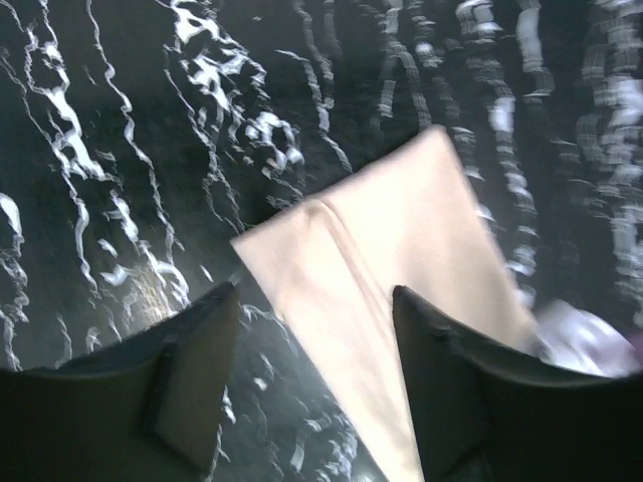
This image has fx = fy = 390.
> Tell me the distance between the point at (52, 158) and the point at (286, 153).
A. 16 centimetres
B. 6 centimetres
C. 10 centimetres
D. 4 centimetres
A
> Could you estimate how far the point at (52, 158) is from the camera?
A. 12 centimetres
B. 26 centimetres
B
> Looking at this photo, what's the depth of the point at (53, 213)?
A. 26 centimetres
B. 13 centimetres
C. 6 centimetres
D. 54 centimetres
A
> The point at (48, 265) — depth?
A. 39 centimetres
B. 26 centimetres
B
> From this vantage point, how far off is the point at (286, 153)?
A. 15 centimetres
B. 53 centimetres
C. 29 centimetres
C
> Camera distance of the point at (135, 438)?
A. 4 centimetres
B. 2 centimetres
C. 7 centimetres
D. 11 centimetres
C
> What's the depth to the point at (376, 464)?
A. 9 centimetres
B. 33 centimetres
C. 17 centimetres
B
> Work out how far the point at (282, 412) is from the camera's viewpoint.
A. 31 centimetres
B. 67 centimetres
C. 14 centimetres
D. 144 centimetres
A
